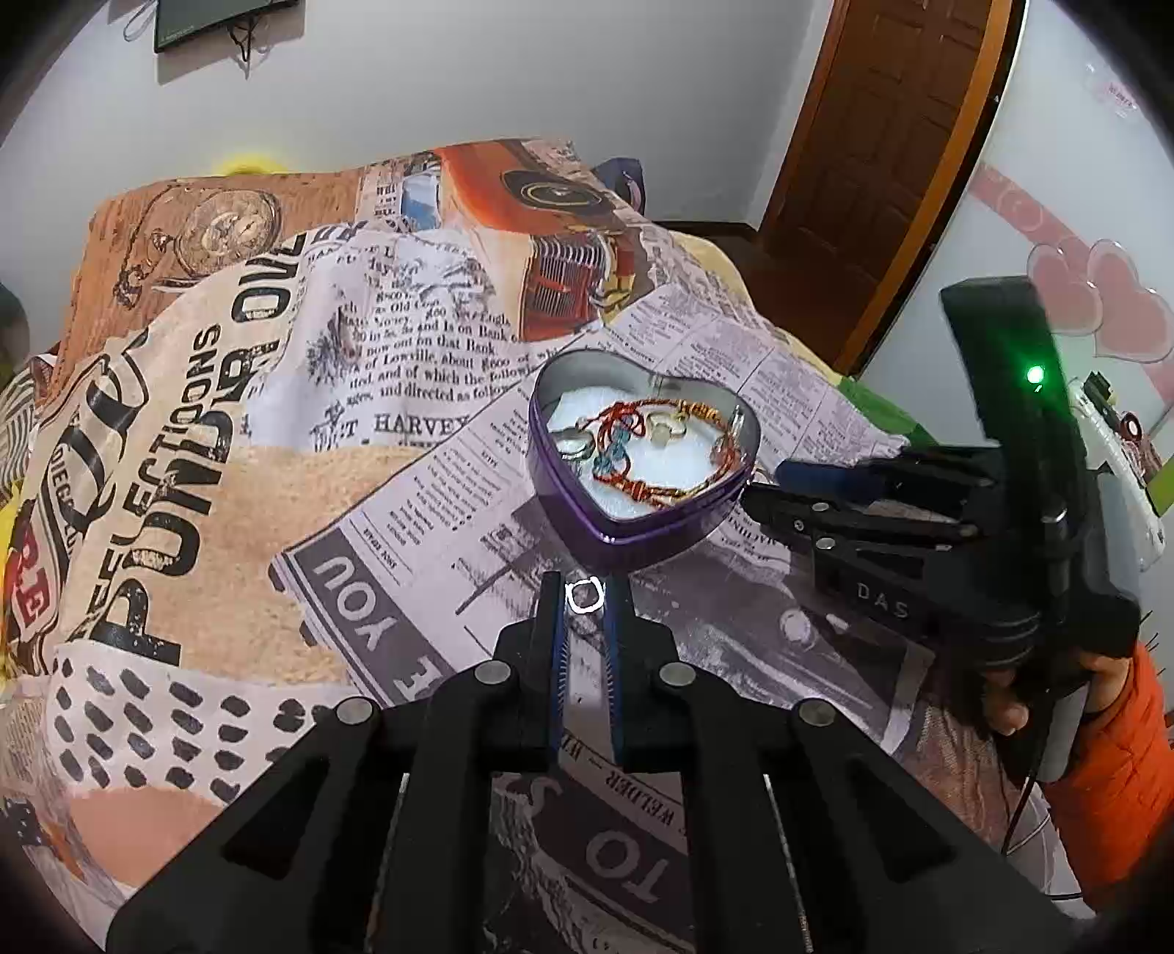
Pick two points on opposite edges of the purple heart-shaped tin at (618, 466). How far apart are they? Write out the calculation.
Physical size ≈ 8.4 cm
Endpoints: (528, 440), (735, 501)
Size in the image = √((735 - 528)² + (501 - 440)²) = 216 px
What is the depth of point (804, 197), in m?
1.524
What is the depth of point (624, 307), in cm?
28.2
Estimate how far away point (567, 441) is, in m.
0.180
